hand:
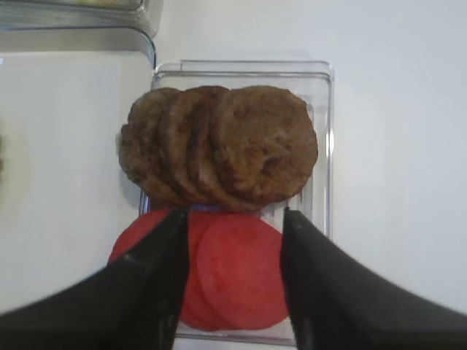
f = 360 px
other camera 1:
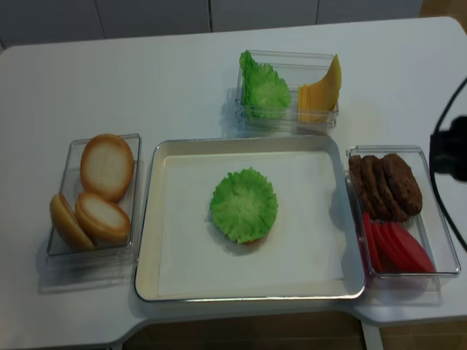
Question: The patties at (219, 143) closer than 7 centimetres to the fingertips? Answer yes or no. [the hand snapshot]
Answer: No

